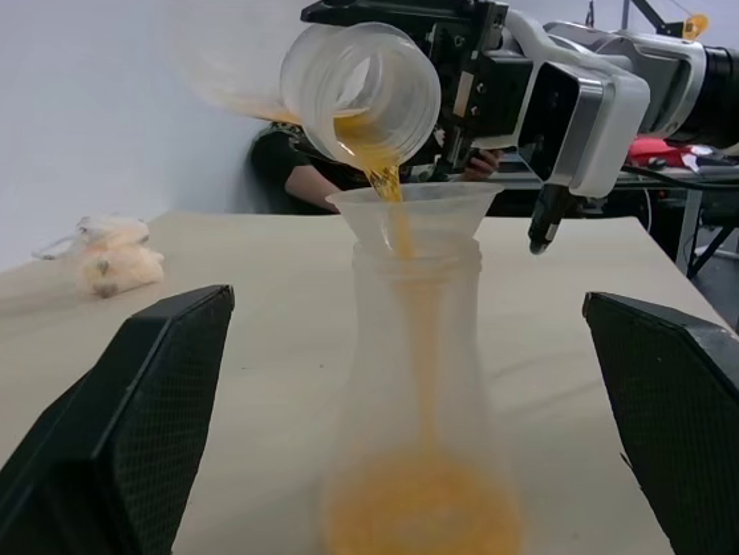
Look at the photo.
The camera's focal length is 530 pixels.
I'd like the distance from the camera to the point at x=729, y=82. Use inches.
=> 10.9 inches.
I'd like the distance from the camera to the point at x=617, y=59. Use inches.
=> 10.2 inches.
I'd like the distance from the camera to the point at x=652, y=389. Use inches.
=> 3.1 inches.
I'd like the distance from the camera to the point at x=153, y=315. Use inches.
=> 3.1 inches.
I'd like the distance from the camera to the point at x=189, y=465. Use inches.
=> 3.0 inches.
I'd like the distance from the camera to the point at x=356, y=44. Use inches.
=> 6.9 inches.
